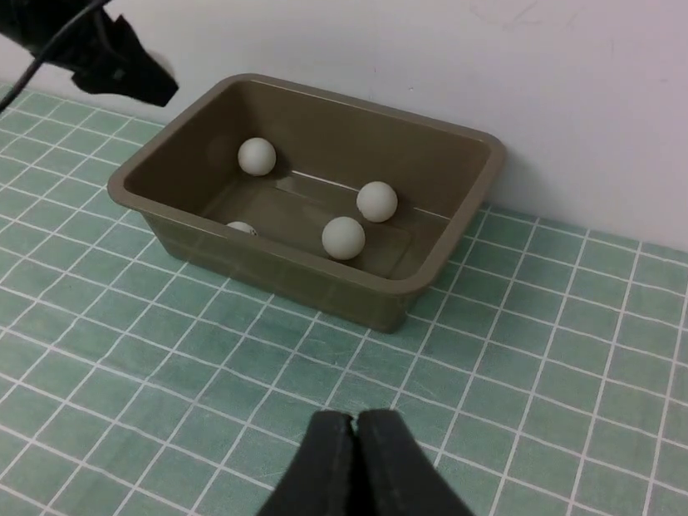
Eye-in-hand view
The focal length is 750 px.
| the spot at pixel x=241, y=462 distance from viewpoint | 22.1 in |
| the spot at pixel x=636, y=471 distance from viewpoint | 21.6 in |
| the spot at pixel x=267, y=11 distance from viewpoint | 28.8 in |
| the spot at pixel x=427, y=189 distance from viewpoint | 29.6 in |
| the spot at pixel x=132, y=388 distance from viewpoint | 24.1 in |
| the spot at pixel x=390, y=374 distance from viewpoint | 24.3 in |
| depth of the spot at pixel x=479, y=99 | 27.5 in |
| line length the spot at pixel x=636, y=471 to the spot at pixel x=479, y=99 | 13.6 in |
